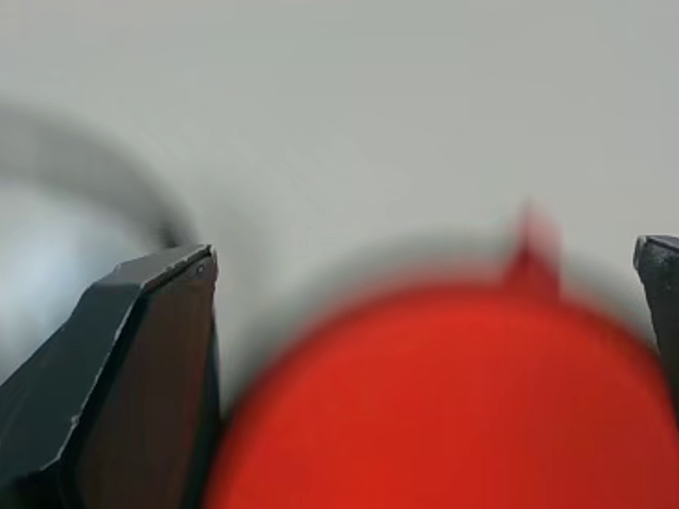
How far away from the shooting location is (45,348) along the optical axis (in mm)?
71

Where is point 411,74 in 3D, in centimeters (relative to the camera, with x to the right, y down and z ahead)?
(4.2, -10.7, 42.2)

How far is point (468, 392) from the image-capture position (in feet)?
0.871

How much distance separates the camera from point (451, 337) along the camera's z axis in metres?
0.280

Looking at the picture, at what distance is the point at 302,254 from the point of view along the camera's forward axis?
1.090 ft

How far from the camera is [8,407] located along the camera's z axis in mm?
64

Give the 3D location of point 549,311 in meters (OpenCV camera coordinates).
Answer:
(0.080, 0.021, 0.278)

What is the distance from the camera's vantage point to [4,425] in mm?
63

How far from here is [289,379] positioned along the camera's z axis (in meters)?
0.283

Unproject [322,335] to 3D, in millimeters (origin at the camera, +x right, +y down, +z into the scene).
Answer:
(-7, 32, 295)

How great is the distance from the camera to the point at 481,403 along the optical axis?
10.32 inches

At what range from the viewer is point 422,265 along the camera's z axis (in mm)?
312
